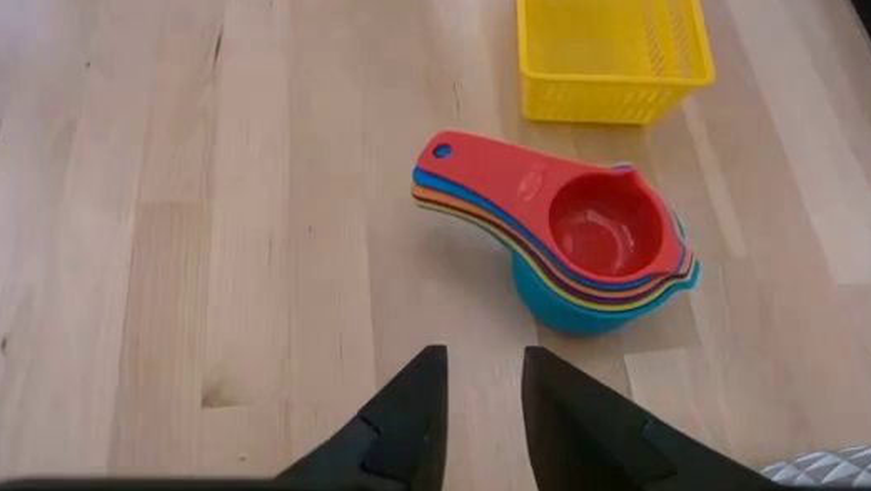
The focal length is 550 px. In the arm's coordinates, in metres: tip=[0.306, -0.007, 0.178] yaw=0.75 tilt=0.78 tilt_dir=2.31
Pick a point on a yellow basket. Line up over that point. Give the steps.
Yellow basket: at (613, 37)
Where the gripper would land: (453, 468)
Gap right in the image: about 0.117 m
Gap up in the image: about 0.293 m
Image right, in the arm's axes = (cos(yaw), sin(yaw)) = (cos(0.75), sin(0.75)) = (0.732, 0.682)
Image up, in the arm's axes = (-sin(yaw), cos(yaw)) = (-0.682, 0.732)
Move = gap right * image right + gap up * image up = 0.117 * (0.732, 0.682) + 0.293 * (-0.682, 0.732) = (-0.114, 0.294) m
Target = tip + move = (0.306, -0.007) + (-0.114, 0.294) = (0.192, 0.287) m
Length of the move = sqrt((-0.114)^2 + 0.294^2) = 0.315 m
Lined up before moving (within 0.02 m)? 0.315 >= 0.02, so no
